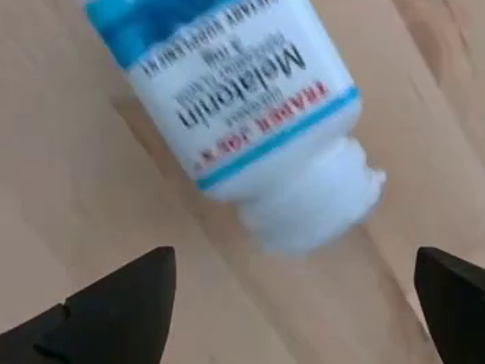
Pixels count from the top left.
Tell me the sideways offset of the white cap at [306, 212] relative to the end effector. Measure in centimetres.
right by 0.1 cm
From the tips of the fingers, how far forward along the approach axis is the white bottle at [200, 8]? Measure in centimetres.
0.9 cm
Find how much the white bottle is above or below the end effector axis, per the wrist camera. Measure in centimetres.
up by 5.8 cm
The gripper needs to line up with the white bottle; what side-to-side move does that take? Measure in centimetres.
left by 2.4 cm
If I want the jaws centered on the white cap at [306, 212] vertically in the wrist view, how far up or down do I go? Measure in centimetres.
up by 1.2 cm
